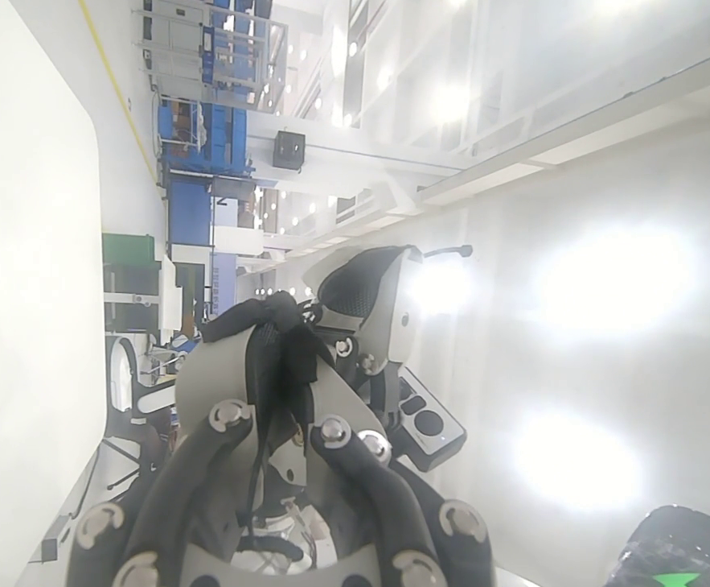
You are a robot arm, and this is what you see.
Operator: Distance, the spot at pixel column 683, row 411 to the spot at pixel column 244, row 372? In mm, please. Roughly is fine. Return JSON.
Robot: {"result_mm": 5098}
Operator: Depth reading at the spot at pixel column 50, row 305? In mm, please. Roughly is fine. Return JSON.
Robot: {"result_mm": 396}
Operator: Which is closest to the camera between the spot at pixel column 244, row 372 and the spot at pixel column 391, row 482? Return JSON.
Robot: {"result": "spot at pixel column 391, row 482"}
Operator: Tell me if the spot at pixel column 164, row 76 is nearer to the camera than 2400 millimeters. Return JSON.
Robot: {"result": false}
